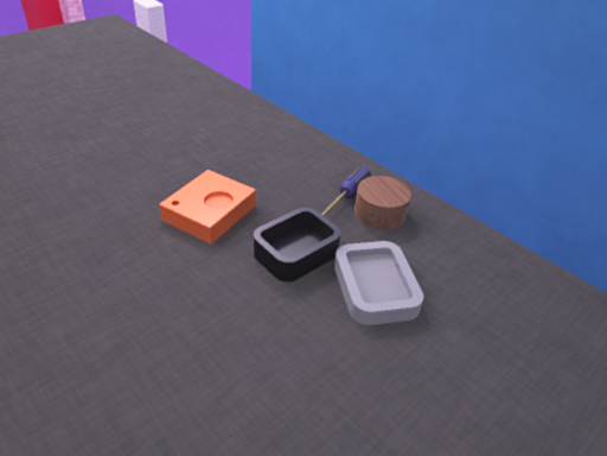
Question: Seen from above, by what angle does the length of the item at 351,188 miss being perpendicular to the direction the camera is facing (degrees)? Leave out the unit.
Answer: 58

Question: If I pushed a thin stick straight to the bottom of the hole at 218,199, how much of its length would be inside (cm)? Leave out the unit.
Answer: 0.5

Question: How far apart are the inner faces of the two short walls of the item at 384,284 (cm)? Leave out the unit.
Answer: 6.4

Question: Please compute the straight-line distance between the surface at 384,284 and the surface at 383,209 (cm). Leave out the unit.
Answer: 8.7

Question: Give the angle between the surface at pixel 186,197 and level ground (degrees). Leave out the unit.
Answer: 0

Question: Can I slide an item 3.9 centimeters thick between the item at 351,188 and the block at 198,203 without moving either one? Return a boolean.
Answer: True

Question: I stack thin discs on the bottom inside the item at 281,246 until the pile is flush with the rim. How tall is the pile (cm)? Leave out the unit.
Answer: 1.9

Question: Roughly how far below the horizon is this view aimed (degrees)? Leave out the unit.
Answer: 40

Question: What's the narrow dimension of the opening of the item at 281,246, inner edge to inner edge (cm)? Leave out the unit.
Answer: 4.4

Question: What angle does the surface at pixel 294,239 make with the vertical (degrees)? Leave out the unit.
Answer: 90

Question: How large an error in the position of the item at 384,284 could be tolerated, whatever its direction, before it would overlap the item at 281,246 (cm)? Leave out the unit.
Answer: 0.4

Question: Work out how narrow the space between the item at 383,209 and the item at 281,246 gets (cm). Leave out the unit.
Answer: 4.7

